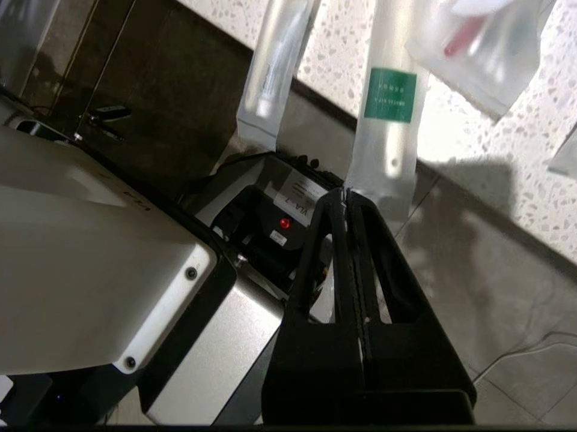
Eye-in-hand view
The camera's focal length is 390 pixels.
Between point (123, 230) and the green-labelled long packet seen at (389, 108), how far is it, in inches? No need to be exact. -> Around 7 in.
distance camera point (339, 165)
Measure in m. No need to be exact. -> Approximately 1.12 m.
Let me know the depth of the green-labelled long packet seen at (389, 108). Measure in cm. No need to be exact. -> That's 22 cm.
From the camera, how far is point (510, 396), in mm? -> That's 1010 mm.
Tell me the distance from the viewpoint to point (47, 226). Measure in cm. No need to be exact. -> Roughly 21 cm from the viewpoint.
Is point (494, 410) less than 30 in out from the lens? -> Nope.
